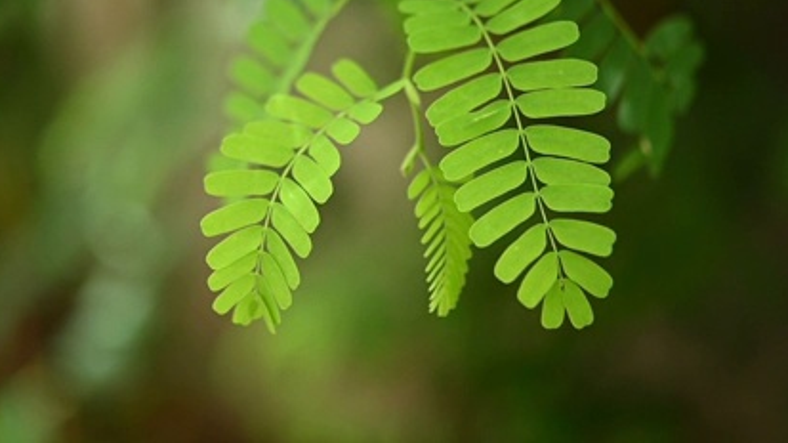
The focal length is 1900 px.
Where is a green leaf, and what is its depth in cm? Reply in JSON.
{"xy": [561, 104], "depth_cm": 25.0}
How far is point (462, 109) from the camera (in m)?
0.25
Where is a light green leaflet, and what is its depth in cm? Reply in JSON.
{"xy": [518, 134], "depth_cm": 24.9}
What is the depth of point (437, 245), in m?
0.26
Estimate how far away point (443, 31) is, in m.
0.26
